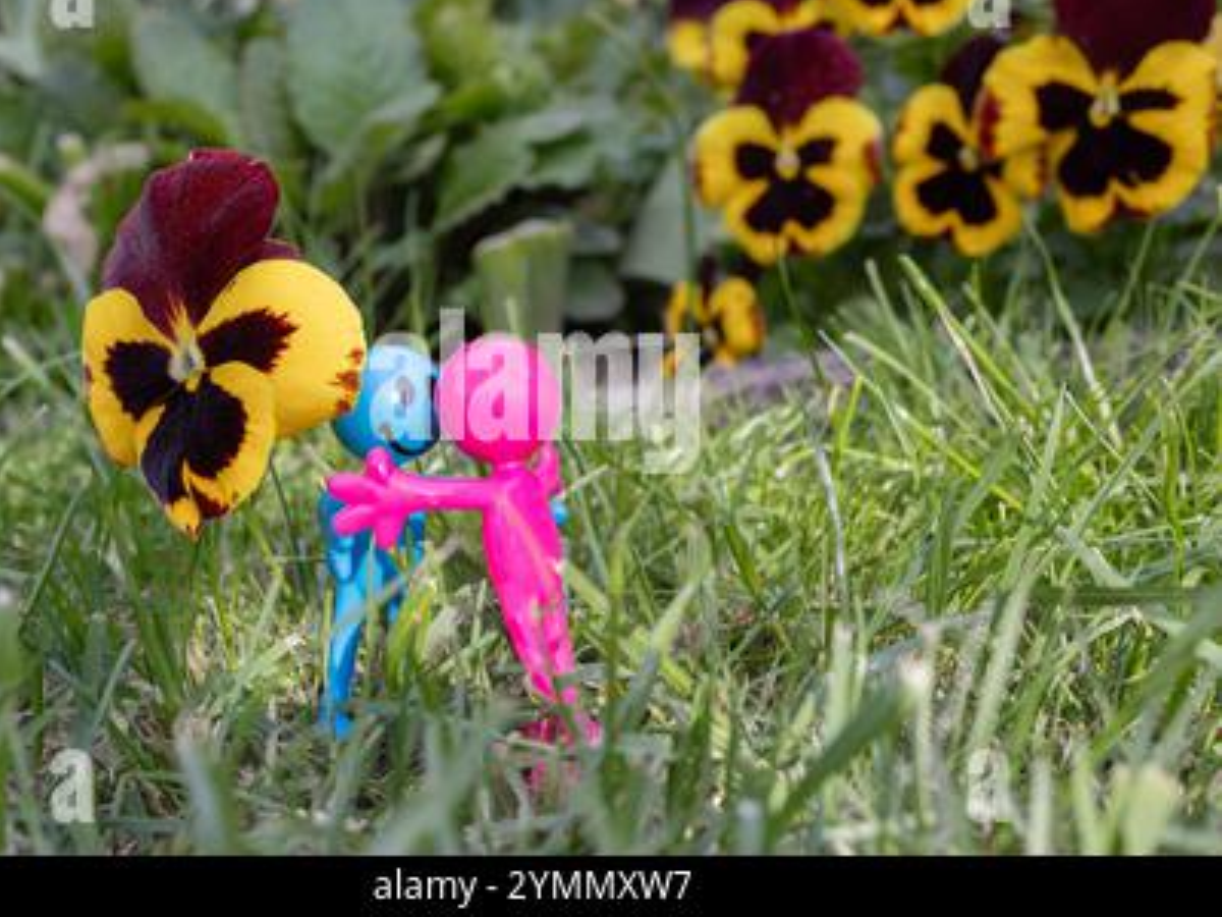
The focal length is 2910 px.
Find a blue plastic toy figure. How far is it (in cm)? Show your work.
Position in the image: (358, 554)
Opposite edges: (334, 735), (404, 346)
Span in the image = √((404 - 334)² + (735 - 346)²) = 395 px
Physical span ≈ 7.5 cm
Depth = focal length · physical span / span in the image = 2910 · 7.5 / 395 = 55.3 cm
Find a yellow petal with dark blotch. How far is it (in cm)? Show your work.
Position in the image: (291, 340)
Opposite edges: (236, 276), (349, 408)
Span in the image = √((349 - 236)² + (408 - 276)²) = 174 px
Physical span ≈ 3.2 cm
Depth = focal length · physical span / span in the image = 2910 · 3.2 / 174 = 53.5 cm
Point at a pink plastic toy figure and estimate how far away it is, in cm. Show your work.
Position in the image: (505, 499)
Opposite edges: (453, 356), (548, 735)
Span in the image = √((548 - 453)² + (735 - 356)²) = 391 px
Physical span ≈ 7.3 cm
Depth = focal length · physical span / span in the image = 2910 · 7.3 / 391 = 54.3 cm
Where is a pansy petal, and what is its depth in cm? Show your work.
Position in the image: (193, 233)
Opposite edges: (135, 298), (261, 163)
Span in the image = √((261 - 135)² + (298 - 163)²) = 185 px
Physical span ≈ 3.4 cm
Depth = focal length · physical span / span in the image = 2910 · 3.4 / 185 = 53.5 cm
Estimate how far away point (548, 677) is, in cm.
54.2
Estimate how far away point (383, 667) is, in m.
0.567
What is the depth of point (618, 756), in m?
0.510
